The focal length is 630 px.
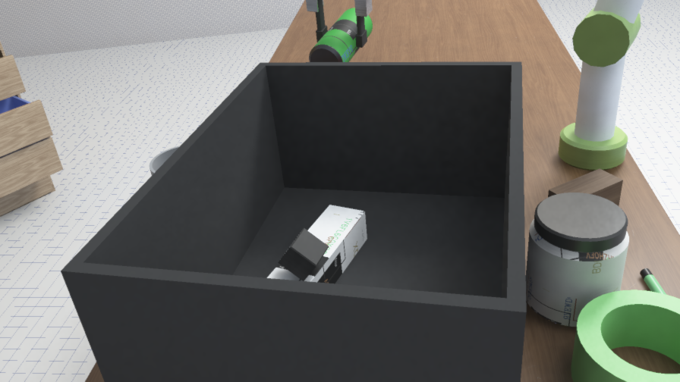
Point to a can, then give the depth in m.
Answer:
[339, 39], 0.908 m

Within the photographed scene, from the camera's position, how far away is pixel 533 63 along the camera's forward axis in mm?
1139

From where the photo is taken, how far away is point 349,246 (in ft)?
2.19

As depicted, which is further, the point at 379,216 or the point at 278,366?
the point at 379,216

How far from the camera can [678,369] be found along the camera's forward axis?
522mm

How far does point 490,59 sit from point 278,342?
895 millimetres

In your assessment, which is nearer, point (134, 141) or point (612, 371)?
point (612, 371)

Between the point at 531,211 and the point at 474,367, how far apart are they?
38.9 centimetres

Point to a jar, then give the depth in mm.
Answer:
(574, 255), 531 mm

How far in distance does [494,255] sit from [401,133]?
0.18 metres

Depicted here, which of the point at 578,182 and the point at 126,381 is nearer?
the point at 126,381

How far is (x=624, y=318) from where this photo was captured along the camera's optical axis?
20.90 inches

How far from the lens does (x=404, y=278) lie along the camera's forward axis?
64.8 cm

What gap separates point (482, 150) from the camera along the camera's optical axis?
0.73 meters

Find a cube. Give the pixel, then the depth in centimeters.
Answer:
(303,255), 57.8 centimeters

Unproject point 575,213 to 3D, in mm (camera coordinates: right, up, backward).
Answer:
(206, -20, -553)

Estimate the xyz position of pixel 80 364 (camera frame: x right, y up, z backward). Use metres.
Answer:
(-0.612, -0.409, -1.496)

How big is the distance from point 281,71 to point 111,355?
396 mm

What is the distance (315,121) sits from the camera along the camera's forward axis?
0.77 meters

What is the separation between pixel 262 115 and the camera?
2.436 feet
